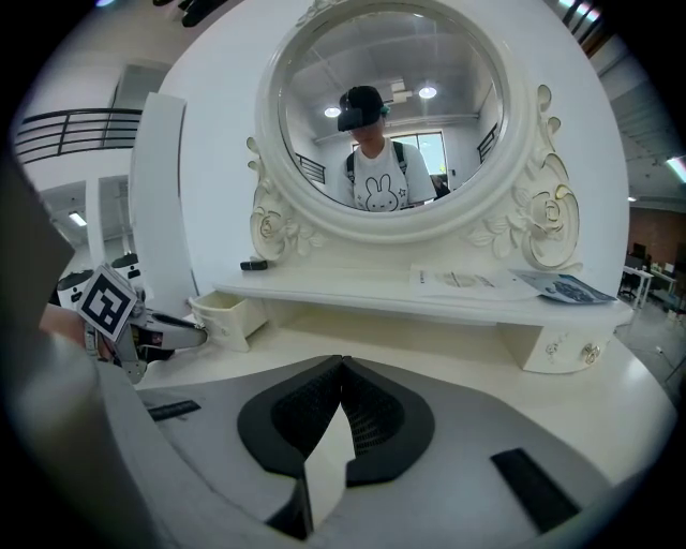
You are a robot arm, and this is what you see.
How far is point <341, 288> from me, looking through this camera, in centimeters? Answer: 20.2 cm
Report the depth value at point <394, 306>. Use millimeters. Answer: 159 mm
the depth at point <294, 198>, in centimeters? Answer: 28.1 cm
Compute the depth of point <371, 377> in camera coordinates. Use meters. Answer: 0.080 m
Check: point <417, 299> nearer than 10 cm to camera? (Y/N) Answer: N
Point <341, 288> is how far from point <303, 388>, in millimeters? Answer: 139 mm
